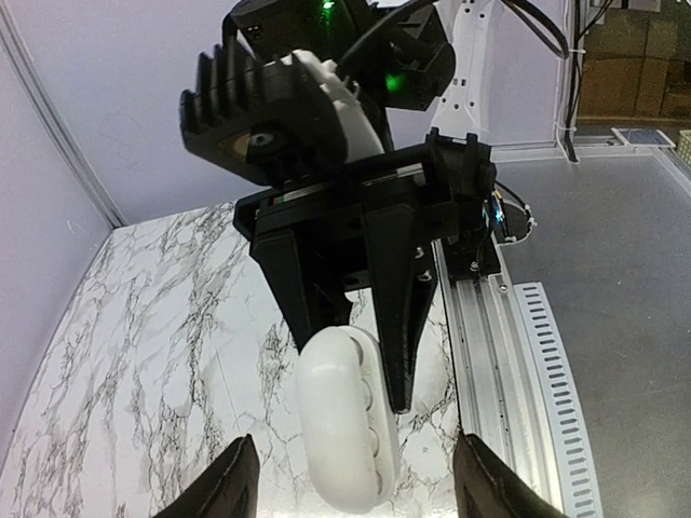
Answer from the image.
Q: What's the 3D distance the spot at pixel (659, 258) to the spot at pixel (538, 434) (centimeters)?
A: 32.2 centimetres.
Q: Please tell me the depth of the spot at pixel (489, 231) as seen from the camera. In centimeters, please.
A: 47.2 centimetres.
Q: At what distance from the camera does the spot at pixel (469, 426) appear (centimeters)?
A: 31.9 centimetres.
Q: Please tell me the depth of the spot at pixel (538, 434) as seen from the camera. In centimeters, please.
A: 29.6 centimetres.
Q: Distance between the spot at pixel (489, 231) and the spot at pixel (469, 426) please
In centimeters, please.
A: 26.5 centimetres.
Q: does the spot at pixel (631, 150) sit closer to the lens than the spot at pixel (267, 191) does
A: No.
